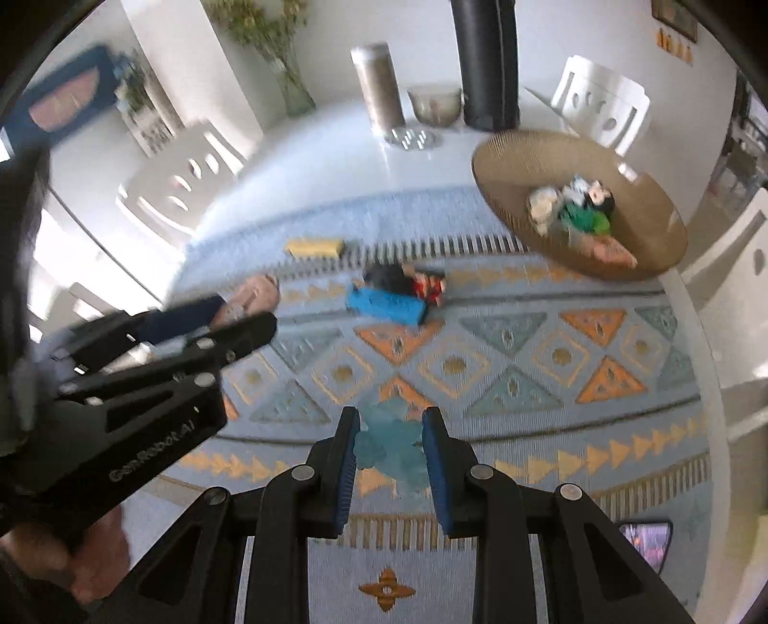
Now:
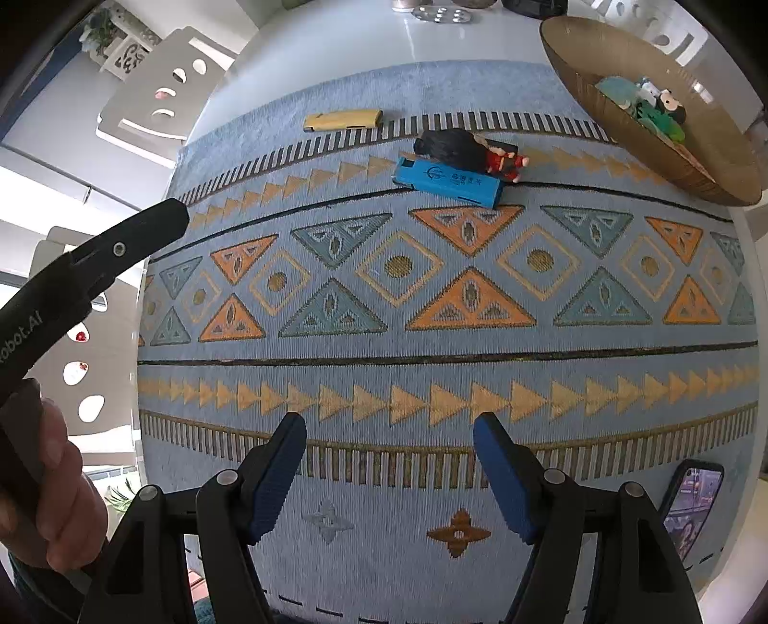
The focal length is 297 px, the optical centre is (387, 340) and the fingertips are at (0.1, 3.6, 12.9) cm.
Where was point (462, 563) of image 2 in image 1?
[392, 617]
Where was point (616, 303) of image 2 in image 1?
[525, 394]
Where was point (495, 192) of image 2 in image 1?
[420, 314]
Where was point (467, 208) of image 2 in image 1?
[398, 327]
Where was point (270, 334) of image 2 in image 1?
[244, 418]
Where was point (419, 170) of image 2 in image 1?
[364, 296]
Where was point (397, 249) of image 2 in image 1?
[342, 359]
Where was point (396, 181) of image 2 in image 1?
[347, 304]
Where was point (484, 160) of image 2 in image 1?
[411, 289]
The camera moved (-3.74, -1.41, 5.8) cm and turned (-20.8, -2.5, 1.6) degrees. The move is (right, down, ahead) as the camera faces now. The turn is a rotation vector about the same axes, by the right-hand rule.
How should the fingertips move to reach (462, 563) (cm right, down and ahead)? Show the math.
In image 1: (392, 617)
Lens distortion: too large to triangulate
Depth by eye ≈ 16.7 cm
Right of the camera ≈ 5.5 cm
Down from the camera ≈ 16.4 cm
From the fingertips = (right, down, depth) − fingertips = (5.5, 16.4, 16.7) − (0.1, 3.6, 12.9) = (5.4, 12.8, 3.8) cm
If I closed now, would that point be between the fingertips? no
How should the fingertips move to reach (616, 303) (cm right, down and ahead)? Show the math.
In image 1: (525, 394)
Lens distortion: too large to triangulate
Depth by eye ≈ 16.1 cm
Right of the camera ≈ 16.0 cm
Down from the camera ≈ -2.6 cm
From the fingertips = (right, down, depth) − fingertips = (16.0, -2.6, 16.1) − (0.1, 3.6, 12.9) = (15.9, -6.2, 3.2) cm
If I closed now, would that point be between the fingertips? no
